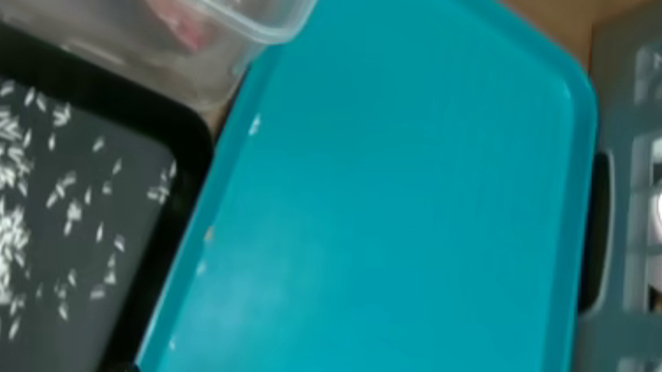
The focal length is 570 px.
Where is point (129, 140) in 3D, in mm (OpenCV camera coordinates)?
(-109, -25, 338)

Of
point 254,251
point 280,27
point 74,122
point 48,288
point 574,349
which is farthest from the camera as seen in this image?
point 574,349

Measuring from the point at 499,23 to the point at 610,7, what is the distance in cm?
19.3

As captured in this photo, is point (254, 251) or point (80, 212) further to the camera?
point (254, 251)

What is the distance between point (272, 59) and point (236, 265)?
0.445ft

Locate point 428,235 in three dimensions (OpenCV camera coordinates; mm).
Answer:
(72, 36, 411)

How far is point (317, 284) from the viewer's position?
0.366 m

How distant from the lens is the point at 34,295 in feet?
0.990

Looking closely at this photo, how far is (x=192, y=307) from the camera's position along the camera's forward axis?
33.2cm

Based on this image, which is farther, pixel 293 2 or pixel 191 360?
pixel 191 360

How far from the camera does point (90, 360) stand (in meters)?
0.306

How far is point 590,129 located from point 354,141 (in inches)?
9.54

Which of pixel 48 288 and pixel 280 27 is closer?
pixel 280 27

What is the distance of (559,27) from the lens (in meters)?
0.537

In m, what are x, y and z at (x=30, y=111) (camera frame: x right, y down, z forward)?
(-0.151, -0.038, 0.320)

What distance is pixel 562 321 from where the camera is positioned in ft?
1.442

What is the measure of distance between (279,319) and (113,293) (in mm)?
91

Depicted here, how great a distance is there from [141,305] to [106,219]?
0.049 m

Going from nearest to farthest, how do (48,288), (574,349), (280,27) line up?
(280,27) → (48,288) → (574,349)

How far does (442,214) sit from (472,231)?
30 millimetres

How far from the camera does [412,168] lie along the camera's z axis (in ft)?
1.370

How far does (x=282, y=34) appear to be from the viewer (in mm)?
275

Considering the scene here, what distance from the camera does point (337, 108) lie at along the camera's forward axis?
1.317 feet
